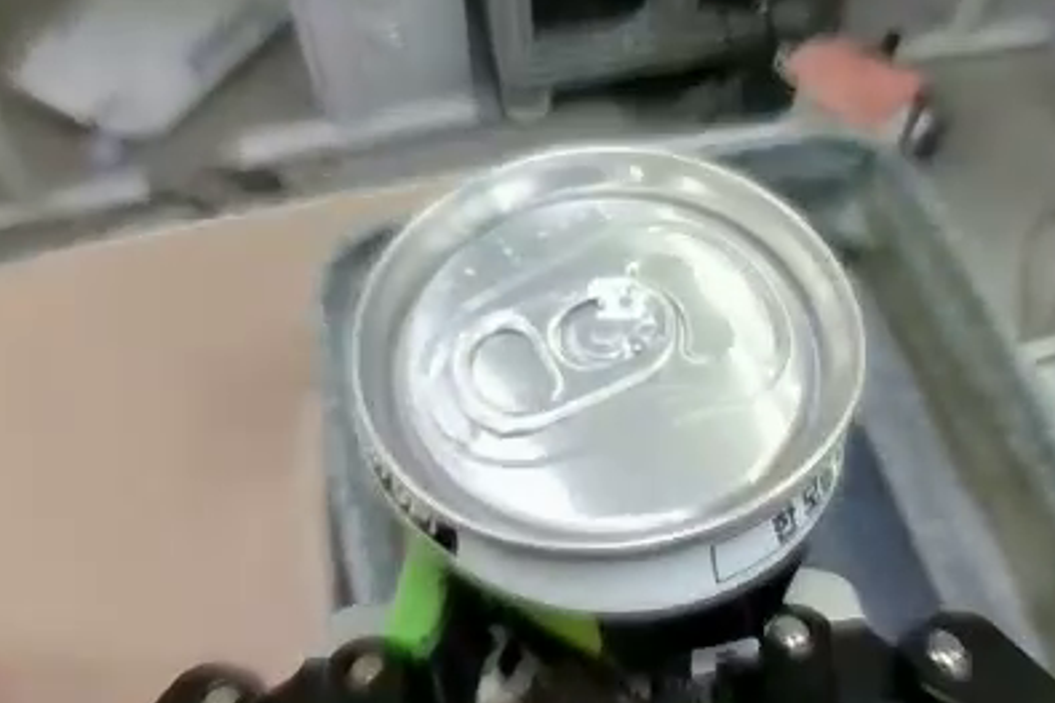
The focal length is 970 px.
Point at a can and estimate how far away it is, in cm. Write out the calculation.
Position in the image: (607, 354)
Endpoints: (356, 316), (843, 438)
Span in pixels = sqrt((843 - 356)^2 + (438 - 316)^2) = 502 px
True span ≈ 5.5 cm
Distance = focal length * true span / span in pixels = 970 * 5.5 / 502 = 10.6 cm
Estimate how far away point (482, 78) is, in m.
1.675
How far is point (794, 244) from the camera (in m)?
0.110
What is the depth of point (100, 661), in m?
0.321
